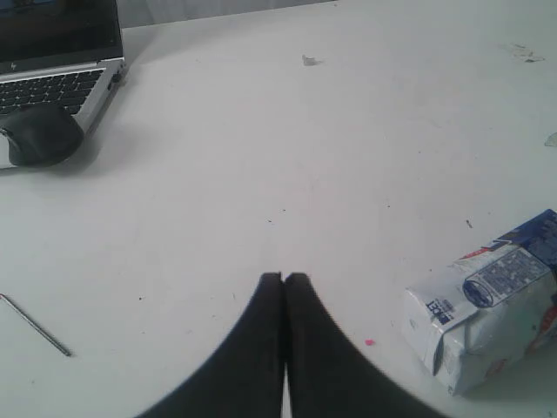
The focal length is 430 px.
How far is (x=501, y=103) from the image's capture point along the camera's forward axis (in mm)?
400

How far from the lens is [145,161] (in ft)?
1.350

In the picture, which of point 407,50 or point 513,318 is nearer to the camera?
point 513,318

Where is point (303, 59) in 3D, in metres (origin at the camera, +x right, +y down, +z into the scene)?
(0.033, -0.162, 0.536)

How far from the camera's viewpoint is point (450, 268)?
210 mm

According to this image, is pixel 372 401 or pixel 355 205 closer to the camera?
pixel 372 401

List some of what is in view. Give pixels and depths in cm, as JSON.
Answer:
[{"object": "small blue-white carton", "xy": [483, 314], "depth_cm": 19.0}]

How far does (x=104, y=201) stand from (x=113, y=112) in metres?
0.165

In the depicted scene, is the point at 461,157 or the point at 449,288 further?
the point at 461,157

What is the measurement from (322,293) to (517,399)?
11.2cm

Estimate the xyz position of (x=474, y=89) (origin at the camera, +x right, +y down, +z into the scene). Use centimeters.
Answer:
(19.4, -9.9, 42.5)

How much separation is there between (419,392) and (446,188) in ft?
0.523

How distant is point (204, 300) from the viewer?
0.912 feet

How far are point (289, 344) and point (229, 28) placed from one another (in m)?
0.653

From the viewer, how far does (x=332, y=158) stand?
373mm

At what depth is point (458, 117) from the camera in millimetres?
393

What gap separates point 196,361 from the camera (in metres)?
0.247

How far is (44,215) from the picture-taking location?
0.371 meters
